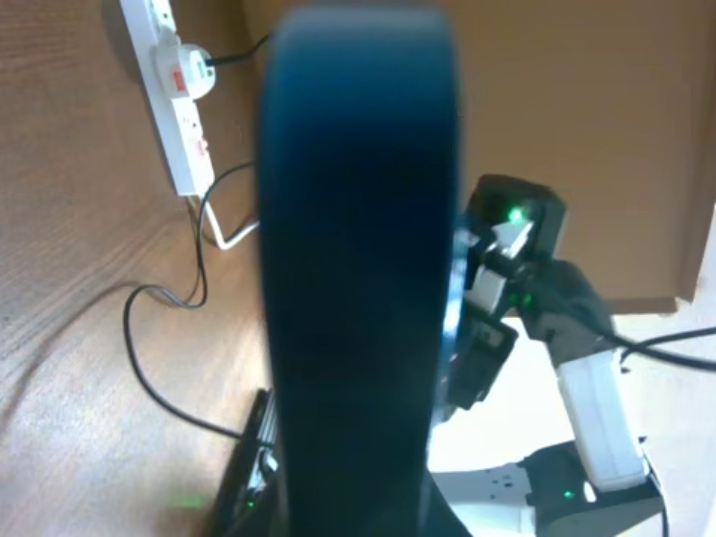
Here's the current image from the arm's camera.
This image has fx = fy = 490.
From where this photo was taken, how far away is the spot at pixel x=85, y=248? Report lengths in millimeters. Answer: 380 mm
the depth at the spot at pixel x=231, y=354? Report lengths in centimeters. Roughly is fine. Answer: 65 cm
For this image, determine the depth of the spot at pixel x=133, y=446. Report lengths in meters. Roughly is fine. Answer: 0.42 m
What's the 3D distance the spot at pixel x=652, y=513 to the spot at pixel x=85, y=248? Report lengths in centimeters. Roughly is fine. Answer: 56 cm
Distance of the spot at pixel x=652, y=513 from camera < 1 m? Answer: Yep
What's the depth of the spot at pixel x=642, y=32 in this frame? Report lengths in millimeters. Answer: 732 mm
